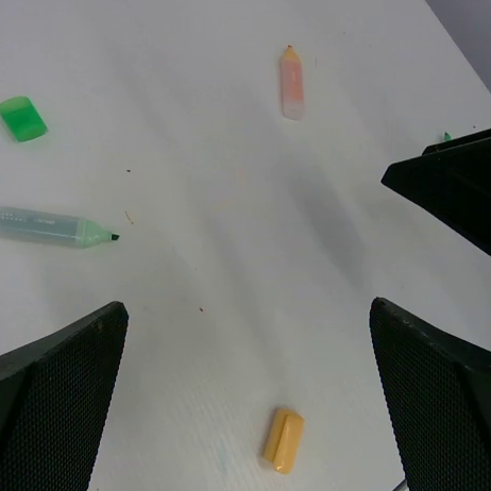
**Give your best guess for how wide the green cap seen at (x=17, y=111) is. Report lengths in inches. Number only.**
1.0

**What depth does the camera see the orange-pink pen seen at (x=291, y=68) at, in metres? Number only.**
0.472

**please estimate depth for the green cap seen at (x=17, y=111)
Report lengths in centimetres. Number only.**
33.5

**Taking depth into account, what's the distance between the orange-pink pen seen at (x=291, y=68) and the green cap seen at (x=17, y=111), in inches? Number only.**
11.4

